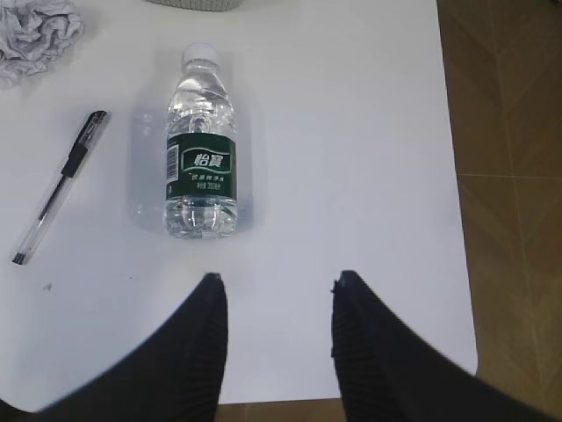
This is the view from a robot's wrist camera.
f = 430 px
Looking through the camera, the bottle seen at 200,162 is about 35 cm away.
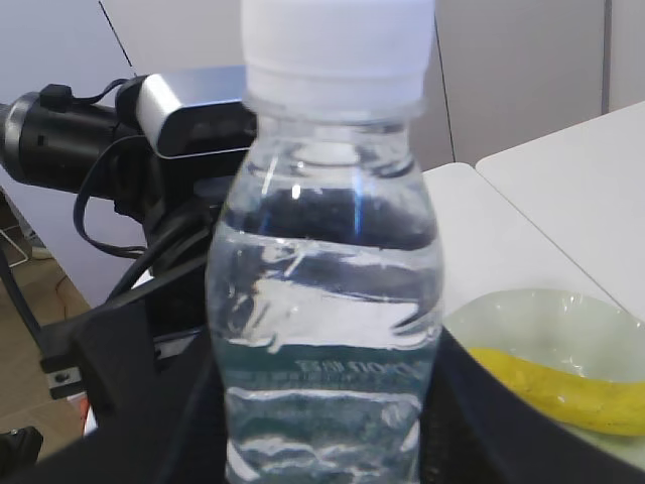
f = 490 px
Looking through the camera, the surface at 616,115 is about 83 cm away.
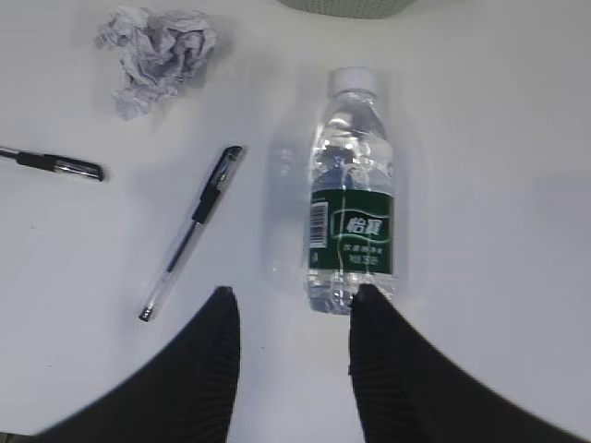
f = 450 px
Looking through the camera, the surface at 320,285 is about 30 cm away.
